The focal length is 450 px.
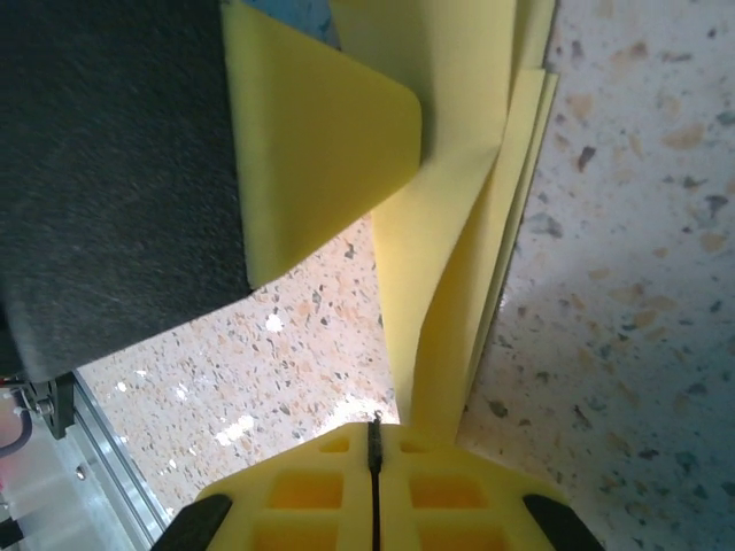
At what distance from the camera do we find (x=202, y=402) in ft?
0.559

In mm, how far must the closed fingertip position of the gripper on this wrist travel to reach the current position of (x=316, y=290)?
41

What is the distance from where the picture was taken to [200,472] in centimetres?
18.6

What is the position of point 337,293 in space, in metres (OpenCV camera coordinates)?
(-0.008, 0.003, 0.109)

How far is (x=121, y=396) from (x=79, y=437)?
0.346ft

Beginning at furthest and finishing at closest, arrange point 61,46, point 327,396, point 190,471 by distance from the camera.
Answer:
point 190,471 → point 327,396 → point 61,46

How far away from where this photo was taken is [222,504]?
0.061m

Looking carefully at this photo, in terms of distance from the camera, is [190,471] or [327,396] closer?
[327,396]

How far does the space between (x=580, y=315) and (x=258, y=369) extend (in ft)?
0.320

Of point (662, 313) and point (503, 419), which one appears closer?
point (662, 313)

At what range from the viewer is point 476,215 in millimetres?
78

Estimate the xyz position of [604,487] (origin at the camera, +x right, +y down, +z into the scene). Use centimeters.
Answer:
(4.1, 3.6, 7.7)

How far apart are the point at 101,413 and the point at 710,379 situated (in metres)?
0.290

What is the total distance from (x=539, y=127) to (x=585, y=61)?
11 millimetres

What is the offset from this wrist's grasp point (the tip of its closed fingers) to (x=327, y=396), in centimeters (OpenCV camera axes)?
(-1.2, -0.3, 2.8)

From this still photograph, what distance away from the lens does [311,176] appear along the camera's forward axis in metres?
0.061

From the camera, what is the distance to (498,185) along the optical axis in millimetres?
75

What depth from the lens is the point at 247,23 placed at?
50mm

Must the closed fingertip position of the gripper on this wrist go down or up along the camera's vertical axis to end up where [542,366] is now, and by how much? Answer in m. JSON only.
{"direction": "up", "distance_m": 0.019}

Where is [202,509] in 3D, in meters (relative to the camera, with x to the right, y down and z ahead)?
(-0.022, 0.031, 0.060)

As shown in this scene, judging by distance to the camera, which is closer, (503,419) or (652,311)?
(652,311)

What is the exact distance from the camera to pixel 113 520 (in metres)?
0.288

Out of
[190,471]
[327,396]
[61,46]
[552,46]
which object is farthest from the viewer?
[190,471]

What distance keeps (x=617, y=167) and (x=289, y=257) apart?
0.049m

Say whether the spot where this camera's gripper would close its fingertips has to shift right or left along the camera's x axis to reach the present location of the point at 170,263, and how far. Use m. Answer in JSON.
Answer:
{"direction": "left", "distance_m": 0.027}

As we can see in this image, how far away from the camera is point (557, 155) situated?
0.070m

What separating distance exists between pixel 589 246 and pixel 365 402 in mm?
65
